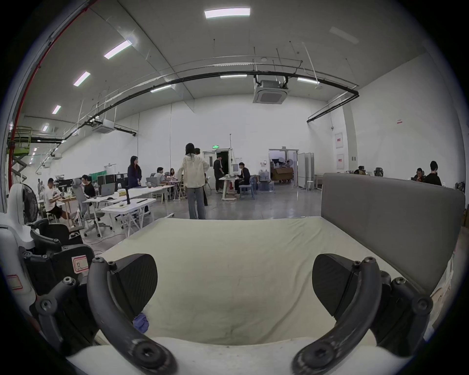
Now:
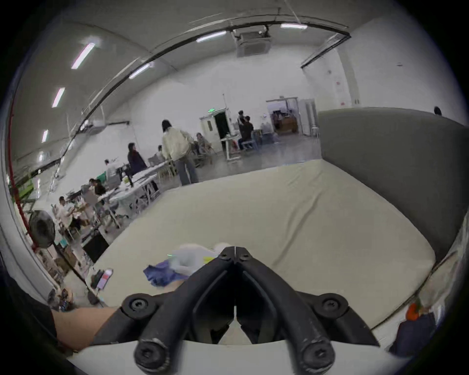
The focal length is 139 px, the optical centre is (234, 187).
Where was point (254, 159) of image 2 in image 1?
[247, 203]
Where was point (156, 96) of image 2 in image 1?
[168, 117]
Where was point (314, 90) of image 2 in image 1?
[315, 145]
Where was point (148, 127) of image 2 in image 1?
[153, 145]
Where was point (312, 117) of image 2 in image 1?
[309, 171]
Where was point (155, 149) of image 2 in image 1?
[154, 169]
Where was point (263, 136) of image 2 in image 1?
[260, 182]
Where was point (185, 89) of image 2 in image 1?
[196, 120]
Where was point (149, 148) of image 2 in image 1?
[148, 166]
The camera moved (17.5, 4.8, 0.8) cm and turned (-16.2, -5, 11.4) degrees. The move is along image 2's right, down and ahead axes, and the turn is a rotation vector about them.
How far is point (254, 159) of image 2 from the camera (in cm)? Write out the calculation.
Match in image 1: (247, 203)
Lens distortion: small
Corrected for the turn = (247, 203) rotated by (16.2, 5, -11.4) degrees = (259, 159)
Disparity in x = 259 - 254 = 5 px, too small to triangulate
Depth by eye ≈ 414.9 cm
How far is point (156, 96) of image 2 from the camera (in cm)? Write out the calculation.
Match in image 1: (168, 117)
Lens distortion: too large to triangulate
Depth by eye ≈ 593.7 cm
